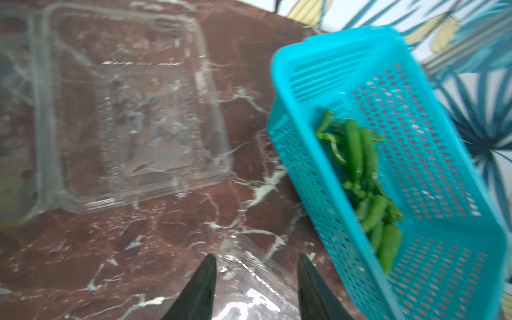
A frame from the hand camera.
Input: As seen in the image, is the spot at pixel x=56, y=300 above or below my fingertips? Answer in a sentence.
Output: The spot at pixel x=56, y=300 appears below the fingertips in the image.
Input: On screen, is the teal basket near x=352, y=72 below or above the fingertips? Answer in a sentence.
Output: The teal basket near x=352, y=72 appears above the fingertips in the photo.
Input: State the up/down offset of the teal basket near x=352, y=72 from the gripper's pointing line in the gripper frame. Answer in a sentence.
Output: Aligning the fingers with the teal basket near x=352, y=72, as seen in the wrist camera, takes a vertical move of 7.3 centimeters up.
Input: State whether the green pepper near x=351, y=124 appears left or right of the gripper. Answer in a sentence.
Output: Compared with the jaws, the green pepper near x=351, y=124 is off to the right.
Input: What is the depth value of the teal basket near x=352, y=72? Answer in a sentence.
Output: The distance from the camera to the teal basket near x=352, y=72 is 31.4 centimeters.
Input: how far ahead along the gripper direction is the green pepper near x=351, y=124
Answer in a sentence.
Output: Ignoring sideways offset, the green pepper near x=351, y=124 is ahead of the fingertips along the approach axis by 20.9 centimeters.
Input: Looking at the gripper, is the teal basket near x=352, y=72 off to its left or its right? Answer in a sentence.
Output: Compared with the jaws, the teal basket near x=352, y=72 is off to the right.
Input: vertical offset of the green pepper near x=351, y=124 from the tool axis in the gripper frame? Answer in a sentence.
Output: In the eye-in-hand camera, the up/down gap between the gripper's aim and the green pepper near x=351, y=124 is 0.7 centimeters up.
